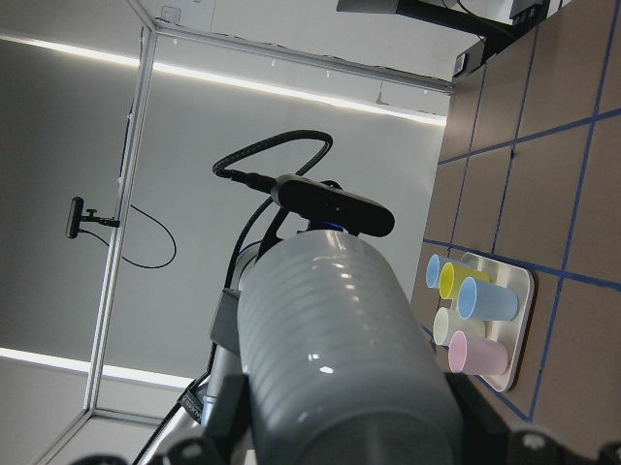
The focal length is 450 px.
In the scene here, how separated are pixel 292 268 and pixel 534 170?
794 mm

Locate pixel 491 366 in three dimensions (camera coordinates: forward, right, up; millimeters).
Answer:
(780, 309, -232)

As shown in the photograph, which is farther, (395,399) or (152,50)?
(152,50)

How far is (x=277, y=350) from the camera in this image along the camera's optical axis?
12.9 centimetres

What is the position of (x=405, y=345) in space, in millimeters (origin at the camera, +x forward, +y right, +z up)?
(124, 25, -31)

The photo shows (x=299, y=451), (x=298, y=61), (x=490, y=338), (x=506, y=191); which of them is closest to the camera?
(x=299, y=451)

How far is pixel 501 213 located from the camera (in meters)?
0.921

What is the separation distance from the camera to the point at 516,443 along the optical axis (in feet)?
0.351

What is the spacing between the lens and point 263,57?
154.9 cm

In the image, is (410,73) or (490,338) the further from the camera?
(410,73)

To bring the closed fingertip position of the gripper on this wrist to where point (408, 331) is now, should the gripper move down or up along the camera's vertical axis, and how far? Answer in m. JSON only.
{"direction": "up", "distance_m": 0.029}

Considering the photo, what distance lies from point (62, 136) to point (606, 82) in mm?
2366

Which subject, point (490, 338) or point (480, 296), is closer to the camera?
point (480, 296)

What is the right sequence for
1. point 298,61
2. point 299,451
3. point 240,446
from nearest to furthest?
point 299,451
point 240,446
point 298,61

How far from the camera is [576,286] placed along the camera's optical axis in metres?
0.649

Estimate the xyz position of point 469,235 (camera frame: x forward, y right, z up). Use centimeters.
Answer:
(106.2, 36.8, -0.8)

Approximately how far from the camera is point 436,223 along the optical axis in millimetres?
1306

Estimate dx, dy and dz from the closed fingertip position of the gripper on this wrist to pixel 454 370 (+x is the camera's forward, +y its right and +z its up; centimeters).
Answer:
(64.2, 24.1, -18.8)

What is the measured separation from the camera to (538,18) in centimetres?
100.4

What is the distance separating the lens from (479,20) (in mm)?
1086

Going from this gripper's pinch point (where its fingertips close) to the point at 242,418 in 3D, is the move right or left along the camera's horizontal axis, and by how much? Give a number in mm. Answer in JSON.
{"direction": "left", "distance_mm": 33}

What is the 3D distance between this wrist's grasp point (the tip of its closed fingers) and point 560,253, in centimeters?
65.9

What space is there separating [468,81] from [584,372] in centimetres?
89.2

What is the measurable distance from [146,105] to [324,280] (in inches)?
54.20

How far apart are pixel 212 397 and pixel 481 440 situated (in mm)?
344

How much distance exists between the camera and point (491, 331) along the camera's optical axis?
2.836 feet

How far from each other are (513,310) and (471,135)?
21.40 inches
